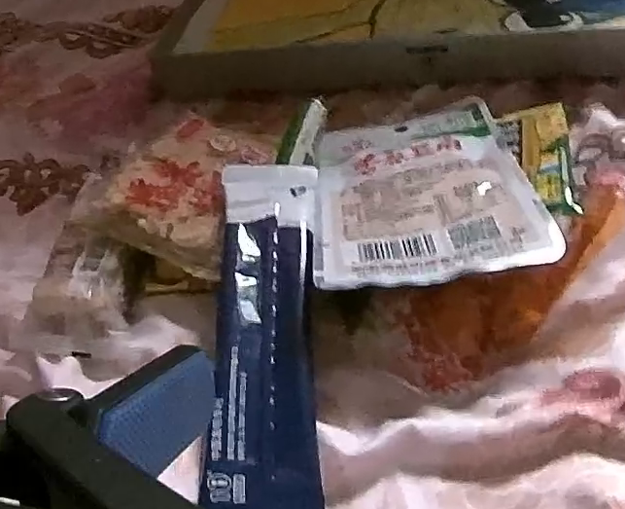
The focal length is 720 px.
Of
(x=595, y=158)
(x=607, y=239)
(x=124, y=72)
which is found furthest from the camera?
(x=124, y=72)

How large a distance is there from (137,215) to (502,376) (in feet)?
0.582

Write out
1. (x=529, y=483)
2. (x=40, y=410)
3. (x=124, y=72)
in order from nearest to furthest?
(x=40, y=410), (x=529, y=483), (x=124, y=72)

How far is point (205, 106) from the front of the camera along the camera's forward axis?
1.540 ft

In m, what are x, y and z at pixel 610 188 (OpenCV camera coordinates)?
(0.123, -0.026, 0.282)

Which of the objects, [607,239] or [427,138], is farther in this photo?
[427,138]

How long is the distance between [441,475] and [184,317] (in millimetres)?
140

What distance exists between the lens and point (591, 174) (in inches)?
13.07

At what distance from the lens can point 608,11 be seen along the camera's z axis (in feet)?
1.413

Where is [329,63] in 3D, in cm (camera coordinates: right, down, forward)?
(0.9, -11.2, 42.2)

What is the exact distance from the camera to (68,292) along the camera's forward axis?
31.8cm

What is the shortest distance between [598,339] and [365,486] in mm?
109

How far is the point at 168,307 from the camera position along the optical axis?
1.110 feet

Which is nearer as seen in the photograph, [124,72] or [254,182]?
[254,182]

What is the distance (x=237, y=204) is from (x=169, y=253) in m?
0.040

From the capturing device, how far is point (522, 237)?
0.916 feet

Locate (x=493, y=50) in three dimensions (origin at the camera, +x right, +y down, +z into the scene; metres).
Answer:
(0.100, -0.115, 0.389)

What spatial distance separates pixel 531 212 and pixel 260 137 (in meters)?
0.168

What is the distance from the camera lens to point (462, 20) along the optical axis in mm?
462

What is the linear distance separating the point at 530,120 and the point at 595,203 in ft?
0.302

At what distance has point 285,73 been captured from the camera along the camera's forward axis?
437 millimetres

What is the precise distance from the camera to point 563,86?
1.292 ft

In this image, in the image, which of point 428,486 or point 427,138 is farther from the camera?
point 427,138
